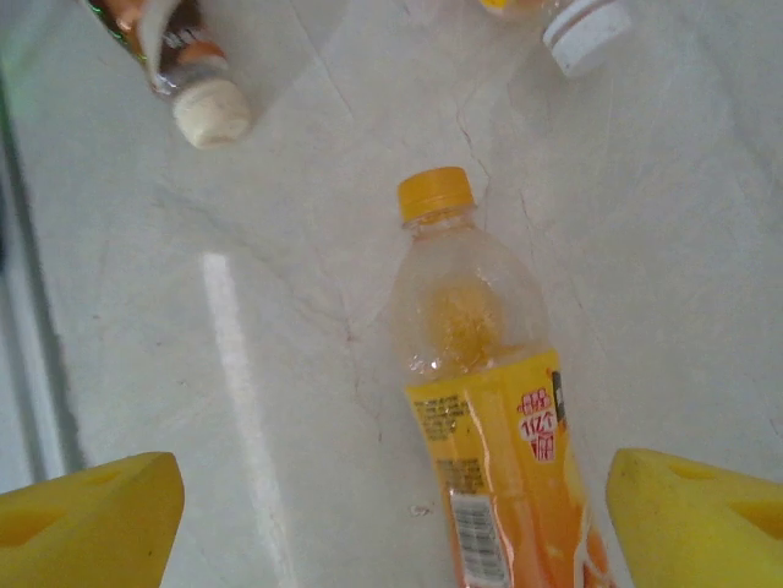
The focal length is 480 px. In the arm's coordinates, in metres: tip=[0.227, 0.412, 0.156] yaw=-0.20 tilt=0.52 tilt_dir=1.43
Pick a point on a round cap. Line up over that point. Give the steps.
Round cap: at (211, 110)
Spot straight below the gripper: (401, 385)
Error right in the image: about -0.082 m
Error up in the image: about 0.125 m
Image right, in the arm's axes = (cos(yaw), sin(yaw)) = (cos(-0.20), sin(-0.20)) = (0.980, -0.199)
Image up, in the arm's axes = (-sin(yaw), cos(yaw)) = (0.199, 0.980)
Move = error right * image right + error up * image up = -0.082 * (0.980, -0.199) + 0.125 * (0.199, 0.980) = (-0.055, 0.139) m
Target = tip + move = (0.227, 0.412) + (-0.055, 0.139) = (0.172, 0.551) m
Length of the move = sqrt((-0.055)^2 + 0.139^2) = 0.149 m
Already lined up (within 0.02 m)? 0.149 >= 0.02, so no
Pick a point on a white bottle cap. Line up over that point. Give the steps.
White bottle cap: at (580, 37)
Spot straight below the gripper: (401, 385)
Error right in the image: about 0.072 m
Error up in the image: about 0.140 m
Image right, in the arm's axes = (cos(yaw), sin(yaw)) = (cos(-0.20), sin(-0.20)) = (0.980, -0.199)
Image up, in the arm's axes = (-sin(yaw), cos(yaw)) = (0.199, 0.980)
Move = error right * image right + error up * image up = 0.072 * (0.980, -0.199) + 0.140 * (0.199, 0.980) = (0.098, 0.123) m
Target = tip + move = (0.227, 0.412) + (0.098, 0.123) = (0.325, 0.535) m
Length of the move = sqrt(0.098^2 + 0.123^2) = 0.157 m
Already lined up (within 0.02 m)? 0.157 >= 0.02, so no
